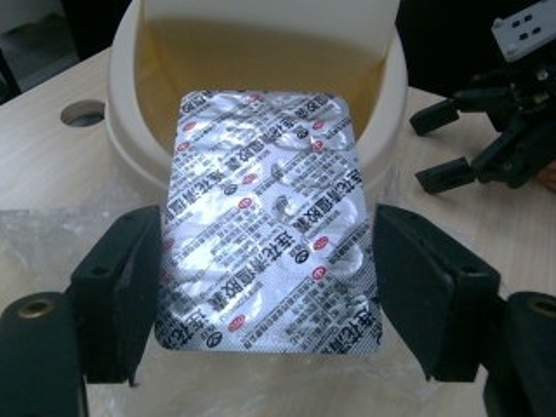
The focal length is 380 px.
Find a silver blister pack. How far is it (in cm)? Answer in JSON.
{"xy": [268, 287], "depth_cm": 9.3}
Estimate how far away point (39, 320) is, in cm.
6.1
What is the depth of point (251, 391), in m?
0.217
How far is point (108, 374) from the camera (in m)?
0.071
